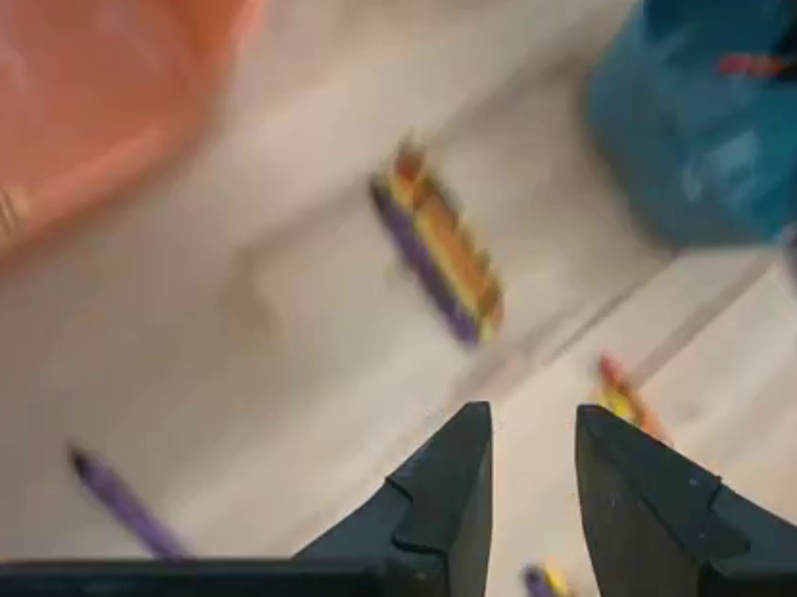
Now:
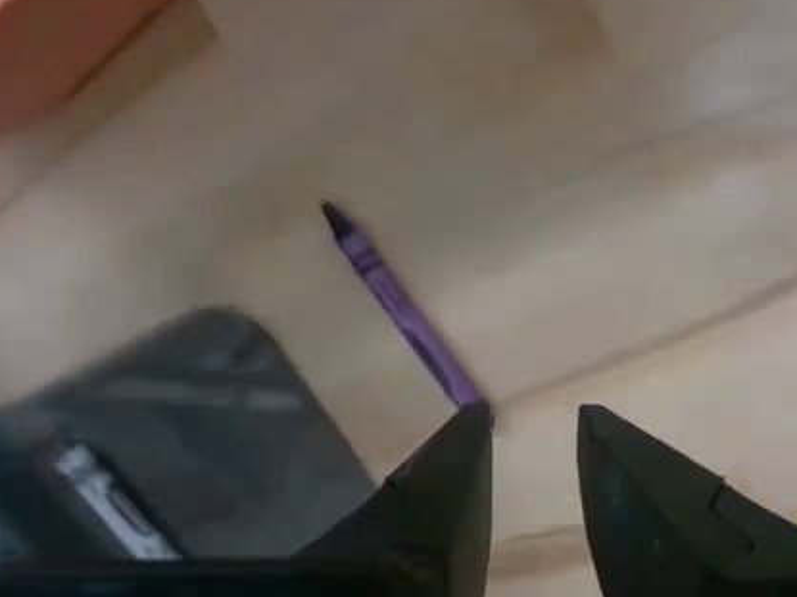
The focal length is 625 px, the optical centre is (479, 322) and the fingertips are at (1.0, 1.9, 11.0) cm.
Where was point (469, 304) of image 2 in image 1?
[199, 511]
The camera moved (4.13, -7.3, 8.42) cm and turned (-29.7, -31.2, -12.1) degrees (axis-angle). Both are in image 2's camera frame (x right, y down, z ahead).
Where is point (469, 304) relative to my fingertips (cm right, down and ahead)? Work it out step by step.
Match in image 1: (199, 511)
Lens distortion: small
With the camera's turn undone = (199, 511) rotated by (29.7, 31.2, 12.1) degrees = (566, 149)
Shift in y = 149 - 304 = -155 px
Pixels from centre = 149 - 322 = -173 px
Depth = (focal length * move down - pixels from centre * move ahead) / shift = (625 * (-7.3) - (-173) * 8.42) / (-155) = (-4562.5 - (-1456.66)) / (-155) = -3105.84 / (-155) = 20.0 cm
Right of the camera = (x - centre x) * depth / focal length = (469 - 479) * 20.0 / 625 = -0.3 cm
Down from the camera = (y - centre y) * depth / focal length = (304 - 322) * 20.0 / 625 = -0.6 cm
Offset = (right, down, depth) - fingertips = (-0.3, -0.6, 20.0) - (1.0, 1.9, 11.0) = (-1.3, -2.5, 9.0) cm
If I closed now, would that point be between the fingertips? no
